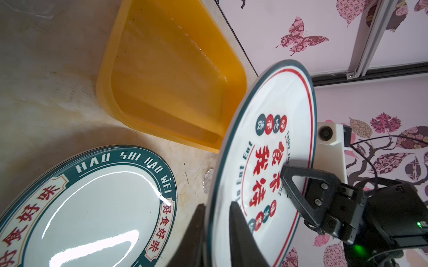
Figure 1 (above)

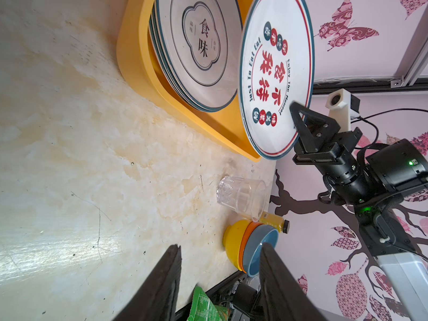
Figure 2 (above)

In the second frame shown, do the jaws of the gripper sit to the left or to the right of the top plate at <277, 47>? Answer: left
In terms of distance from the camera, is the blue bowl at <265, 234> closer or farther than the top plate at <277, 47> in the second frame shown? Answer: farther
